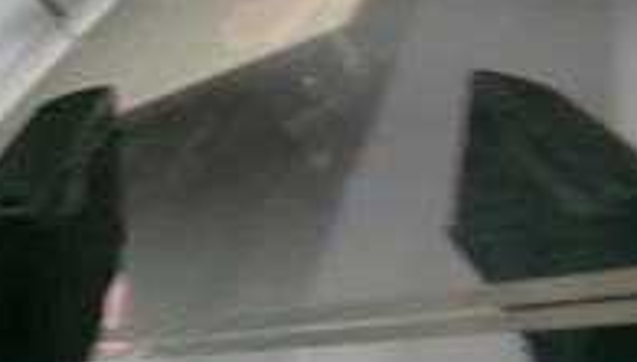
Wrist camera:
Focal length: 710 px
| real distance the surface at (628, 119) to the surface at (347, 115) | 9.1 centimetres. |
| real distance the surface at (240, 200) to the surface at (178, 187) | 2.6 centimetres. |
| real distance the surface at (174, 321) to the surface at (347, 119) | 10.0 centimetres. |
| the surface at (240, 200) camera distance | 23.4 centimetres. |
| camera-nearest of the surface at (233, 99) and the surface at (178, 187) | The surface at (178, 187). |
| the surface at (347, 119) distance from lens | 25.8 centimetres. |
